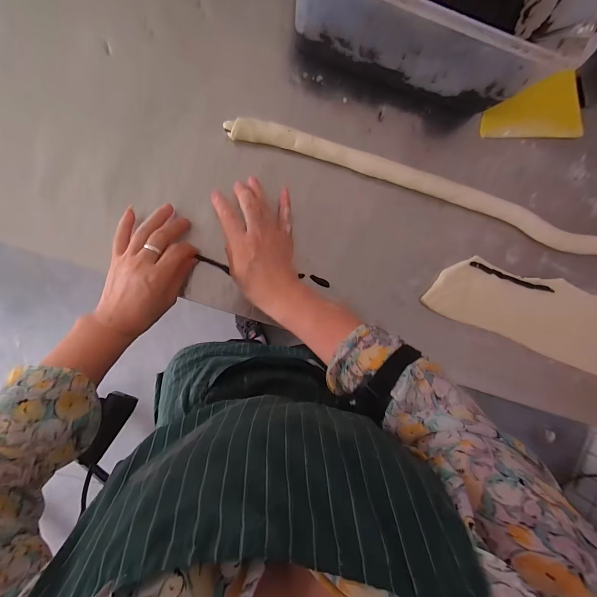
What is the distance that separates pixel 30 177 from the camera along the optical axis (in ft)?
1.19

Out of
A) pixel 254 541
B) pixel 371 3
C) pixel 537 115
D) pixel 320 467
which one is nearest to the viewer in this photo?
pixel 254 541

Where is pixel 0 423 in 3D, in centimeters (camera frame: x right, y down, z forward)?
(-25.2, 10.5, 25.3)

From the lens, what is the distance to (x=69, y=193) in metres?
0.37

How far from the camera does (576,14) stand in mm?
350

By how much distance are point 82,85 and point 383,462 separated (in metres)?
0.51

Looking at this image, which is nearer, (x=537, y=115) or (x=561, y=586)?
(x=561, y=586)

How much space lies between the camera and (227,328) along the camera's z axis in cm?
116.7

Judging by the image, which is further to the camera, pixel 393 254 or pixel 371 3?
pixel 393 254

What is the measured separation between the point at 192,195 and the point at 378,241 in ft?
0.84

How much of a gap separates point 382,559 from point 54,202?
0.47m

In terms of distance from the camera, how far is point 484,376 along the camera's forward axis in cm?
50.5

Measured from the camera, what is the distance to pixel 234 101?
0.40 metres

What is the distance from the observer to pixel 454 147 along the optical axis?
0.46 meters

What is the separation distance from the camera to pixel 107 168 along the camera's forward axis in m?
0.38

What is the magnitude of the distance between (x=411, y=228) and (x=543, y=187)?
0.749ft

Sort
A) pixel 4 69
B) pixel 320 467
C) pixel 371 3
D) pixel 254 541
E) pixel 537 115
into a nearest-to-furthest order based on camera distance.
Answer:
pixel 254 541 < pixel 320 467 < pixel 371 3 < pixel 4 69 < pixel 537 115

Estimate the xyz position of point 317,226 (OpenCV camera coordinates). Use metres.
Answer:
(0.025, -0.100, 0.430)

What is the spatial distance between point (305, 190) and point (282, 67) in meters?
0.16

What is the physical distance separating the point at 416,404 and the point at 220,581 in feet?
0.63

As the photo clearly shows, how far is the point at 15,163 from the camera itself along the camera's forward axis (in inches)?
14.03

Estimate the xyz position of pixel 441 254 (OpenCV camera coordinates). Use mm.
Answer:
(210, -65, 461)

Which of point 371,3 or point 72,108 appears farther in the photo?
point 72,108
